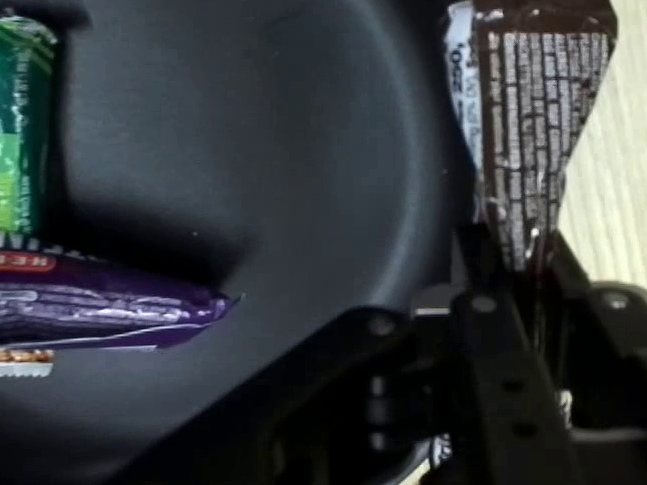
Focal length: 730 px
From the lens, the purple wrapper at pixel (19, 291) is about 247 mm away.
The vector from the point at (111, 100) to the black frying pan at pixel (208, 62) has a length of 38 mm.
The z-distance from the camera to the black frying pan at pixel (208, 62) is 261 mm.
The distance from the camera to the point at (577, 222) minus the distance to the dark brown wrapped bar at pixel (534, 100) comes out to 163 mm.
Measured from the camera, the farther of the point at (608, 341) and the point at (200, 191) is the point at (200, 191).
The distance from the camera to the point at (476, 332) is 110 mm.
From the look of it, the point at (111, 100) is 266 mm from the camera.
